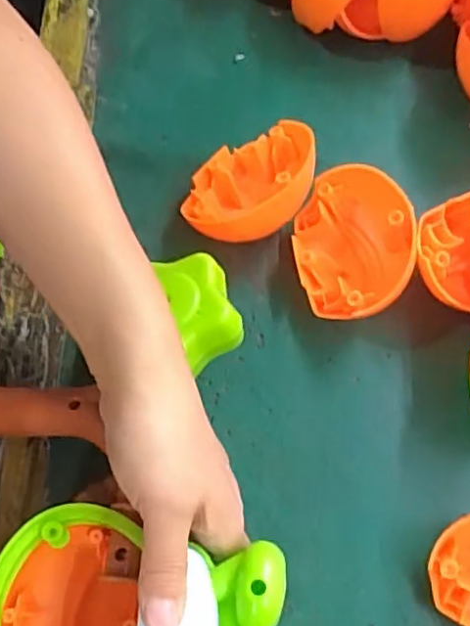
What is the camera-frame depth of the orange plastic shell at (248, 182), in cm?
36.4
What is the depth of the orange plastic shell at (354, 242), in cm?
35.5
